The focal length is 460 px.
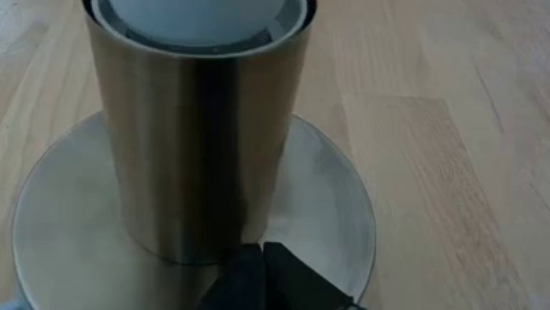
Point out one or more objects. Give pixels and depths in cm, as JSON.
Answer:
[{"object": "round base disc", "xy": [91, 254], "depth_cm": 11.9}, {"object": "steel socket", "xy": [197, 140], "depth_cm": 9.0}]

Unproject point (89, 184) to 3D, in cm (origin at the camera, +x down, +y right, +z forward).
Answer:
(0.9, -5.7, 13.4)

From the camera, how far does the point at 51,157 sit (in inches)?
5.44

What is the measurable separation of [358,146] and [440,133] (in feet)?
0.115

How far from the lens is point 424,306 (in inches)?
5.26

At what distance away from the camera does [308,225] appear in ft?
0.448

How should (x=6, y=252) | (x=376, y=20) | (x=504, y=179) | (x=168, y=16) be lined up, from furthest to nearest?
(x=376, y=20) → (x=504, y=179) → (x=6, y=252) → (x=168, y=16)

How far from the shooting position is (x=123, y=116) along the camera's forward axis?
90 millimetres

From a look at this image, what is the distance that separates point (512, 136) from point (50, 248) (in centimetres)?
17.3

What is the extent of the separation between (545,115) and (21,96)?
21.4 centimetres

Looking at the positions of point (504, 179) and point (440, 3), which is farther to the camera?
point (440, 3)

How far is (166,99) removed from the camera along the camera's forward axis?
8.3 cm

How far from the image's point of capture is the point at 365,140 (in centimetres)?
18.0

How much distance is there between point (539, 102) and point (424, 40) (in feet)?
0.189

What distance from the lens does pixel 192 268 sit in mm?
121

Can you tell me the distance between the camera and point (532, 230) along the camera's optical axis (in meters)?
0.159

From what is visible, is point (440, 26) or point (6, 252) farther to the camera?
point (440, 26)

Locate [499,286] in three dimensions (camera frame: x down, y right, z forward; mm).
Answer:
(39, 66, 142)
